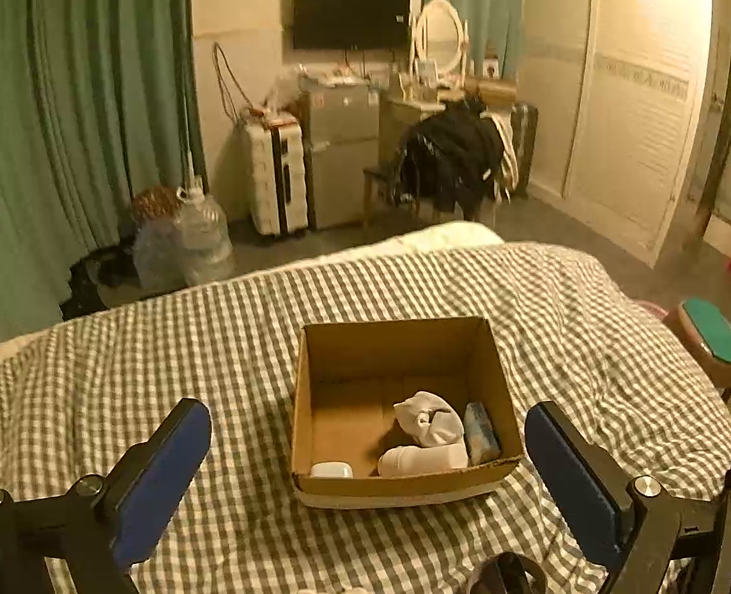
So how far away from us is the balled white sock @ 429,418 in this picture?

40.9 centimeters

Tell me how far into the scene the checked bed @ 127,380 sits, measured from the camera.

47.7 centimeters

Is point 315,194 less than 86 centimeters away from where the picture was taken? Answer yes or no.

no

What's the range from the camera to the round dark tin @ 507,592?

26.6 centimeters

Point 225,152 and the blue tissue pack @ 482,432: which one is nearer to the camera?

the blue tissue pack @ 482,432

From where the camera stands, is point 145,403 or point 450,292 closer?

point 145,403

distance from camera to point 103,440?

40.2 centimeters

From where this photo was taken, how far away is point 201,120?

193.7 centimeters

